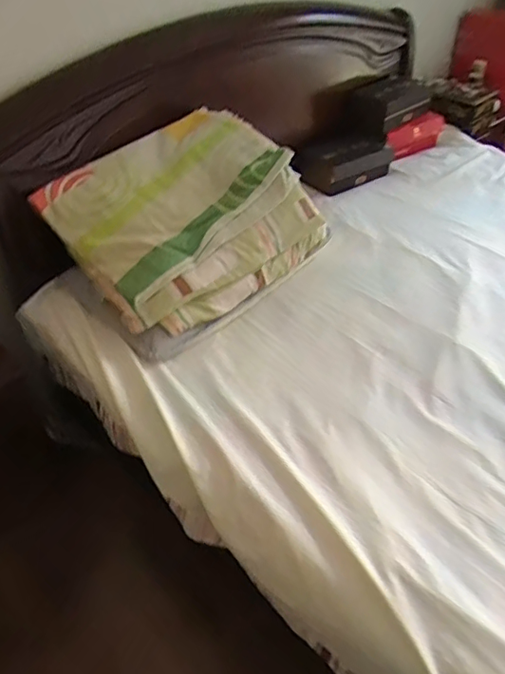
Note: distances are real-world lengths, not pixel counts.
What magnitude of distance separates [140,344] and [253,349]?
286 millimetres

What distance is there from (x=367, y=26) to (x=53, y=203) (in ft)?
4.657

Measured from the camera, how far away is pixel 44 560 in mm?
1541

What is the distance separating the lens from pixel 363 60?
2.258 m

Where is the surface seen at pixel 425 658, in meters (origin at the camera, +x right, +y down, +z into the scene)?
(0.255, 0.472, 0.788)

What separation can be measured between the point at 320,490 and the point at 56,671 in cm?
81.9

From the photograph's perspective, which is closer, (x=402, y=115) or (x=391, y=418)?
(x=391, y=418)

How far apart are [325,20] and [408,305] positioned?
4.295 feet

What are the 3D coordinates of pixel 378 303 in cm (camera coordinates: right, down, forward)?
(35.1, -9.4, 149.4)

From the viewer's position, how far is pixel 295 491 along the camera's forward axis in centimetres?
101.5

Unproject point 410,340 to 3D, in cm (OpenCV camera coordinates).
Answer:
(40.3, 0.8, 136.8)

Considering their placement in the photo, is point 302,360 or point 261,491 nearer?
point 261,491

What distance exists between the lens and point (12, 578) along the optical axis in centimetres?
150.0

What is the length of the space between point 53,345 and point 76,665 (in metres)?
0.763

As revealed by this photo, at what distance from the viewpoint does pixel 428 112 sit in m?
2.341

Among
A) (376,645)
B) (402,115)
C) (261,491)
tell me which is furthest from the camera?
(402,115)

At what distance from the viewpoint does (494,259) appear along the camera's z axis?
1.692 m

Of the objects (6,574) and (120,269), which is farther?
(6,574)

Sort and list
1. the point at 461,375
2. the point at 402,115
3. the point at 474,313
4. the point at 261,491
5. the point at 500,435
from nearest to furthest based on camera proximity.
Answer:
the point at 261,491
the point at 500,435
the point at 461,375
the point at 474,313
the point at 402,115

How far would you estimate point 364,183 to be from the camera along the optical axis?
6.863 feet

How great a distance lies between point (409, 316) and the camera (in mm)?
1442

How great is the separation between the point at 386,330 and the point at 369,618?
0.740 meters

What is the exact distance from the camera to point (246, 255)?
137.9 centimetres
